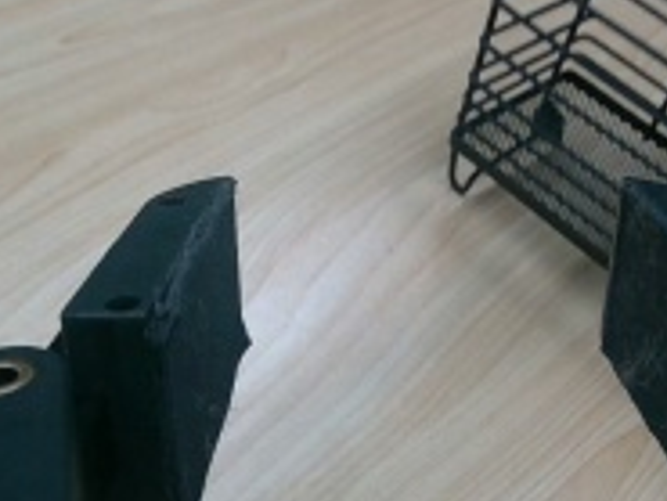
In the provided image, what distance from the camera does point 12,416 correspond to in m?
0.07

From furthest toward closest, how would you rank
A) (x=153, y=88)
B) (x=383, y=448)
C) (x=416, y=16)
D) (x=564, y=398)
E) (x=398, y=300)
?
(x=416, y=16)
(x=153, y=88)
(x=398, y=300)
(x=564, y=398)
(x=383, y=448)

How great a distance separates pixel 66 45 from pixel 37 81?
0.03m

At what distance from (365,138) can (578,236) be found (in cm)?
10.5

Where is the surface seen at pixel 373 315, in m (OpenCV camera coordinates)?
(0.015, 0.024, 0.283)

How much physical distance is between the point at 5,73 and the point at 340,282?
0.586ft

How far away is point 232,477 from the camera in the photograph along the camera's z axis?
23.7 cm

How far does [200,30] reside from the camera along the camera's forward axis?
0.39 m

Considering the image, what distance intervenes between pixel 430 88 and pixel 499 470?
198 millimetres

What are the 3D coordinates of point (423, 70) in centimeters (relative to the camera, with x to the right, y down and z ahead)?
(4.5, -8.9, 38.8)

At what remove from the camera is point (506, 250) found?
0.31m

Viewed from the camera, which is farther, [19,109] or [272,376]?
[19,109]

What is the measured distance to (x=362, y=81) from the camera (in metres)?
0.38

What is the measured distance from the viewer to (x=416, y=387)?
266 mm

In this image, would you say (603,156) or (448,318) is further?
(603,156)

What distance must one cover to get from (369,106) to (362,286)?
0.11 m

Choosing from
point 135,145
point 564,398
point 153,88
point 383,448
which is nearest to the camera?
point 383,448

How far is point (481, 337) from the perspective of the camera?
0.28m

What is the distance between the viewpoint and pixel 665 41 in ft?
1.43

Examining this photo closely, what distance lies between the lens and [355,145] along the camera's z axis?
1.129ft

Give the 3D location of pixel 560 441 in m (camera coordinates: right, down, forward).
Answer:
(0.077, 0.064, 0.258)

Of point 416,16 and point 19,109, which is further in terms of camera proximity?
point 416,16

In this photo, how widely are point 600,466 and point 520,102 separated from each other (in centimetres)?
16.0
